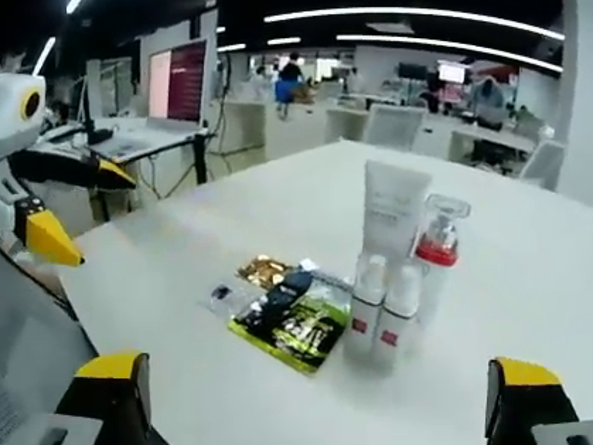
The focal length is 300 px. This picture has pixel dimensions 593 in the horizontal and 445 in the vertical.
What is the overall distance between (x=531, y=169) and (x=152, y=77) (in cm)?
205.3

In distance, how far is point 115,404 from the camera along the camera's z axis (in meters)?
0.064

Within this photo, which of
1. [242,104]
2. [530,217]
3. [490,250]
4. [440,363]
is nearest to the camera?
[440,363]

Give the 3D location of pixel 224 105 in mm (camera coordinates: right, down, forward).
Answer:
(-967, -1541, 3683)

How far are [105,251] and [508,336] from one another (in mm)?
637

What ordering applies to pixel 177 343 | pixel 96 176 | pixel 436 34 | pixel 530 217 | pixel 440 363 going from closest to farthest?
pixel 96 176 < pixel 440 363 < pixel 177 343 < pixel 530 217 < pixel 436 34

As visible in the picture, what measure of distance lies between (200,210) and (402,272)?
19.40 inches

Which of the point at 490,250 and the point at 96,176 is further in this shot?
the point at 490,250

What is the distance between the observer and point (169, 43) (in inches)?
140.85

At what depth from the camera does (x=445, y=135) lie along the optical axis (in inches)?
86.46

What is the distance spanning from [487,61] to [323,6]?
291.0cm

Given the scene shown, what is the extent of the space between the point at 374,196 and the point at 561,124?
10.490ft

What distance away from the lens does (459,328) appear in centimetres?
31.2

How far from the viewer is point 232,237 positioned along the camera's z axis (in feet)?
1.688

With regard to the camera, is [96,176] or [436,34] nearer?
[96,176]

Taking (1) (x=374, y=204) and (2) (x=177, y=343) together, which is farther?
(2) (x=177, y=343)

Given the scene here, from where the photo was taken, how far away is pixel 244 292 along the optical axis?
382 millimetres

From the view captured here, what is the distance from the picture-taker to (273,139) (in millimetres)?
3282

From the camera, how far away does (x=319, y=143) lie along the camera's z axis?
113.60 inches

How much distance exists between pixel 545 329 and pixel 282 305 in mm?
362

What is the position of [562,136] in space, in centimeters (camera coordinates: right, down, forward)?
(250.6, -81.9, 191.3)

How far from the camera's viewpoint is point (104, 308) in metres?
0.334

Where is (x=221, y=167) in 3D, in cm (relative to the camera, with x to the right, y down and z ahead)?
(-89.5, -64.6, 345.9)
